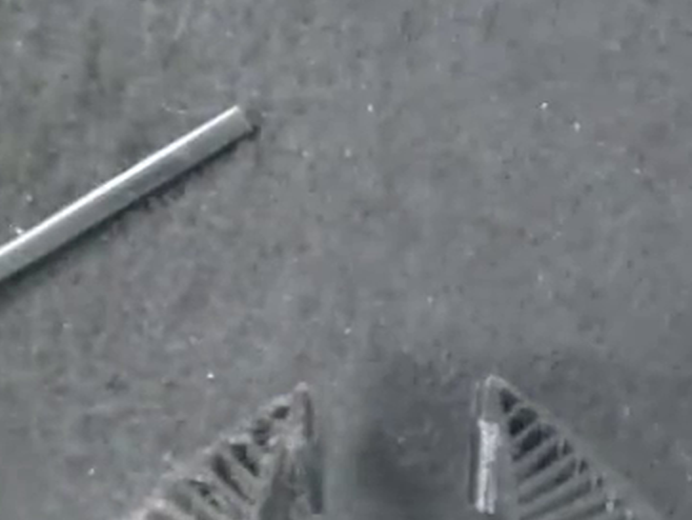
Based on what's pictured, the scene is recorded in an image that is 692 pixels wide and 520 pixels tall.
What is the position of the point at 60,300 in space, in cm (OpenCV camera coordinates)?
(-4.5, 0.6, 14.0)

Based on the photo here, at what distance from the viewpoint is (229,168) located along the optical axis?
138 millimetres

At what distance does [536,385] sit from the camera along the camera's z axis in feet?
0.424

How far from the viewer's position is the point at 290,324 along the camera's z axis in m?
0.135

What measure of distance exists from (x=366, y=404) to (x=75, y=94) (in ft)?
0.222

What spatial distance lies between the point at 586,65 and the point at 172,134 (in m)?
0.065

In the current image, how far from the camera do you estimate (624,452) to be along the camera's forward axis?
0.415 ft

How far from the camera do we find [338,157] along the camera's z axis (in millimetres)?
136

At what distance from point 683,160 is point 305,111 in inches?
2.30

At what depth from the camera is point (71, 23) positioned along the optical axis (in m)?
0.143

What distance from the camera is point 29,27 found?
14.4 centimetres

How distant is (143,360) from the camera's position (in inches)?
5.43

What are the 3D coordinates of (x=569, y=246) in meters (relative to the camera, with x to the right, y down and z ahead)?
(0.034, -0.002, 0.130)

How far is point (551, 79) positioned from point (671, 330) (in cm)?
4.2

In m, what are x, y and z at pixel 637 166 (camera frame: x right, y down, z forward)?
(0.044, -0.014, 0.130)

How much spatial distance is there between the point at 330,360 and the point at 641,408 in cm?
4.8

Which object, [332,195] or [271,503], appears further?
[332,195]

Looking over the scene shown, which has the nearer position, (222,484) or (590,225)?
(222,484)

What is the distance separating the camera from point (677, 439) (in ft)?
0.412
